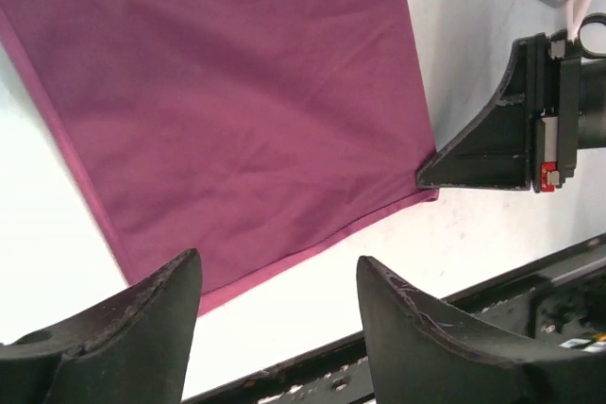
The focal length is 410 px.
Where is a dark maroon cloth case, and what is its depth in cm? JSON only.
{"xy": [229, 98], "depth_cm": 26.3}
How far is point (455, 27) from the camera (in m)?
0.317
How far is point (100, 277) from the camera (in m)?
0.259
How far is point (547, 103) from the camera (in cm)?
26.0
